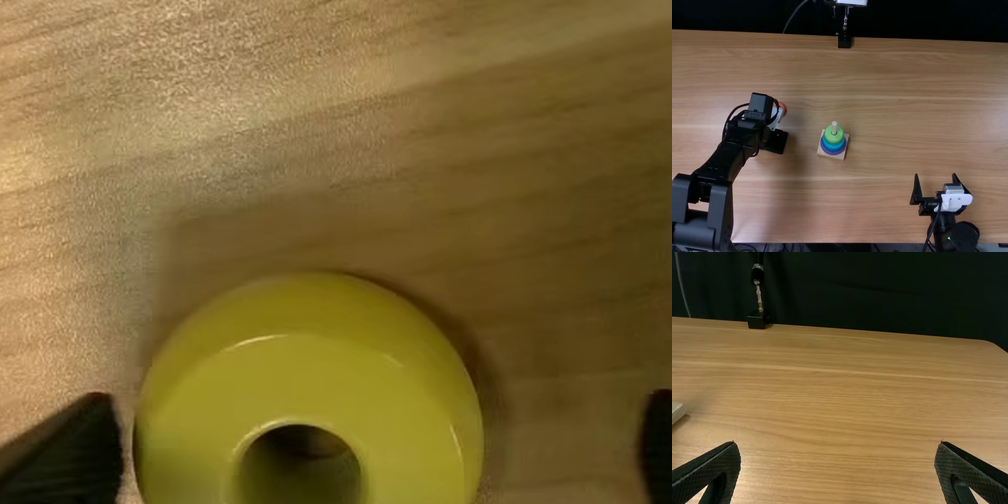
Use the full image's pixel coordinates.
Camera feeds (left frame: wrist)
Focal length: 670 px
Q1. Depth to pixel (185,487), please. (Unit: cm) Just the number.
A1. 9

Q2. What's the depth to pixel (51,170)? (Unit: cm) Just the number.
A2. 10

Q3. camera to pixel (628,26) distance pls
(Unit: cm) Just the number.
A3. 9

Q4. Tell me how far it is between pixel (372,455) and pixel (628,26). (Unit: cm) Just the number.
A4. 7

Q5. From the camera, how far is pixel (453,222)? (Unit: cm) Just the number.
A5. 10

Q6. Please report the distance between the lens and pixel (579,319). (Unit: cm) Just the number.
A6. 10

